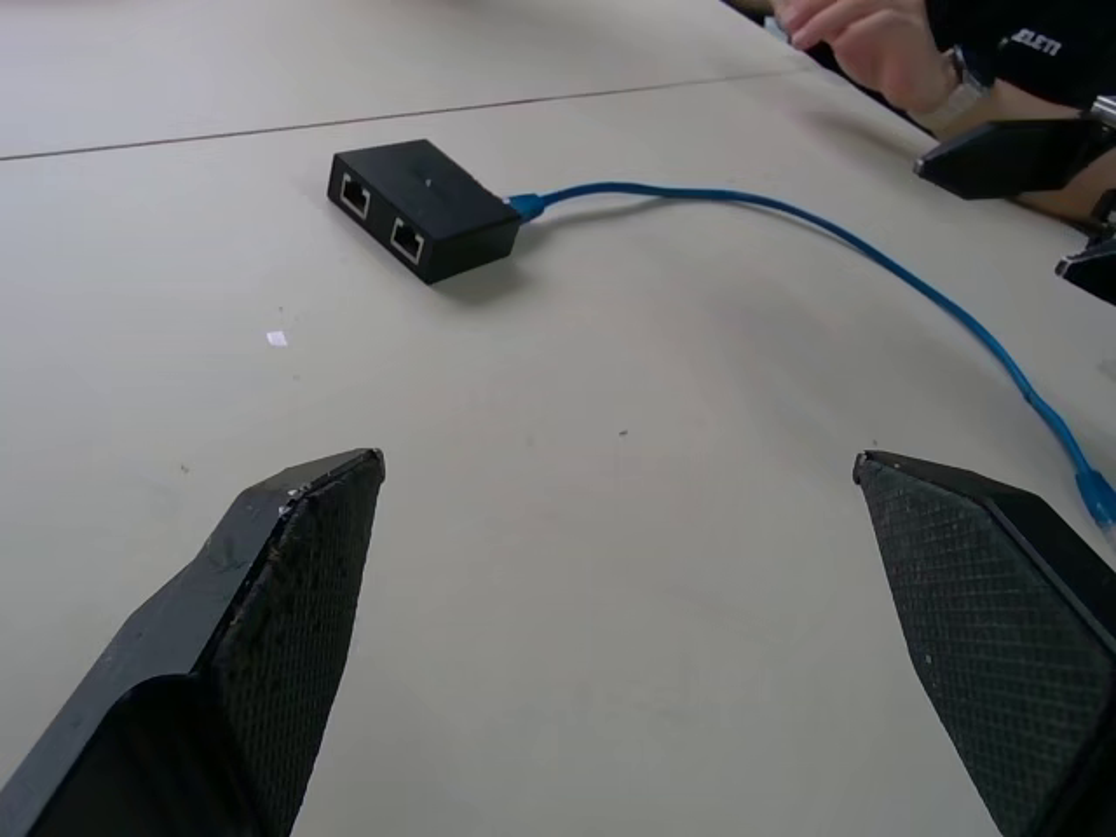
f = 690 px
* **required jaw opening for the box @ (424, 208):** 6.3 cm
